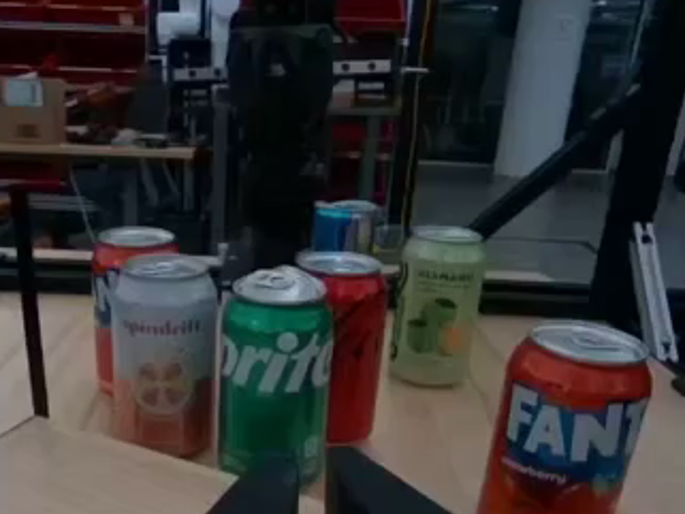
Q1. If the photo were cut vertically halfway between the green can at pixel (278, 320) and the red cylindrical aluminium can at pixel (577, 387), would the red cylindrical aluminium can at pixel (577, 387) be on the right or left piece?
A1. right

Q2. Viewing this image upside down (turned, not mirrored), which side of the red cylindrical aluminium can at pixel (577, 387) is the green can at pixel (278, 320) on, left or right?
A2. right

